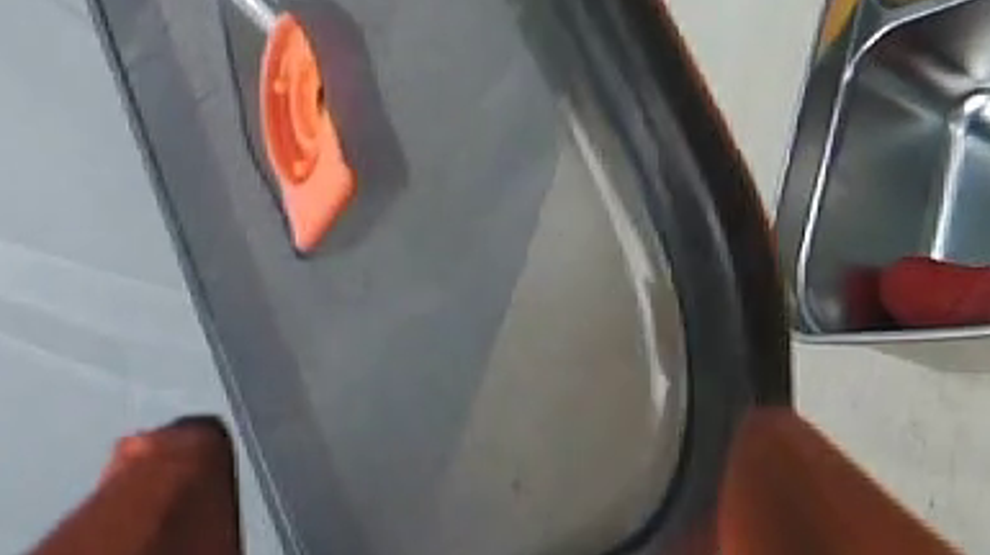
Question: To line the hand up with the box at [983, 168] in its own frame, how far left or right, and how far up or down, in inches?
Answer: right: 7.1 in, down: 3.4 in

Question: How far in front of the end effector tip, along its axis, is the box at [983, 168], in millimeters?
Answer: 323 mm

